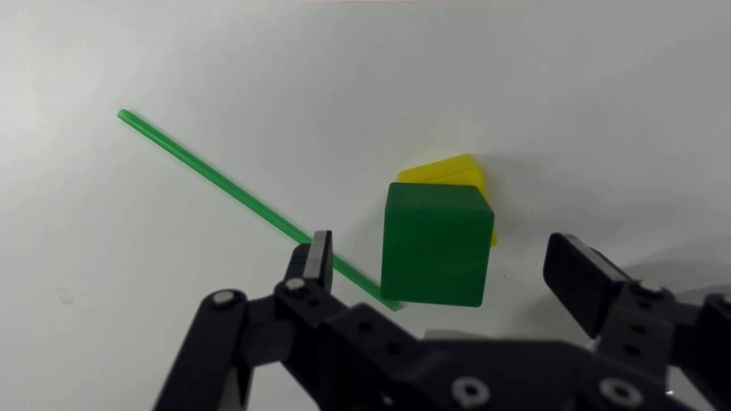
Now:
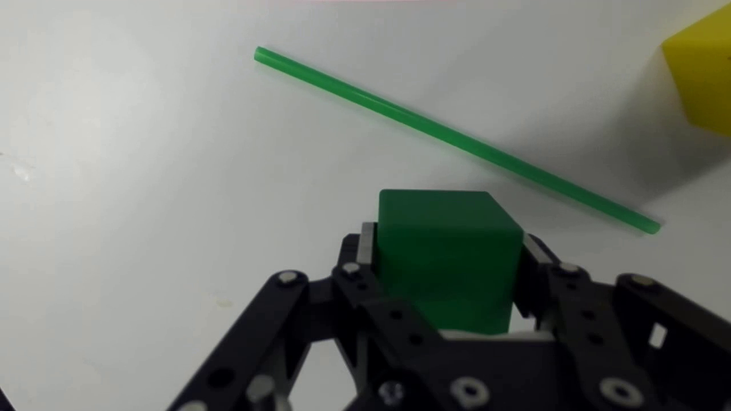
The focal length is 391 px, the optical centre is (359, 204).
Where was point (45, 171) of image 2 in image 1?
out of view
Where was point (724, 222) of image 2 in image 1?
[446, 313]
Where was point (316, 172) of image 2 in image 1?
[155, 210]
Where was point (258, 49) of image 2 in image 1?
[122, 111]
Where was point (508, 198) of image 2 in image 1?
hidden
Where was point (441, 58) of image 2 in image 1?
[254, 149]
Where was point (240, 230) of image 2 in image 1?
[89, 242]
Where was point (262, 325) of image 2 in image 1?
on the gripper
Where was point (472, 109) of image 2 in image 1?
[274, 190]
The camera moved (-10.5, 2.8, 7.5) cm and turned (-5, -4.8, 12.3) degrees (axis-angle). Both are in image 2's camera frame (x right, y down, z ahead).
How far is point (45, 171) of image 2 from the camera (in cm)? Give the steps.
Same point in image 1: out of view, so can't triangulate
Estimated depth ~ 26.9 cm
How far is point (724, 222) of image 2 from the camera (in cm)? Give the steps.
Same point in image 1: (446, 313)
Lens distortion: small
With the camera's turn undone = (446, 313) rotated by (5, 4.8, -12.3) degrees = (497, 255)
Parallax in x = 497 - 724 = -227 px
Pixels from centre = 497 - 359 = 138 px
Depth = (focal length * move right - pixels from centre * move ahead) / parallax = (391 * (-10.5) - 138 * 7.5) / (-227) = (-4105.5 - 1035) / (-227) = -5140.5 / (-227) = 22.6 cm
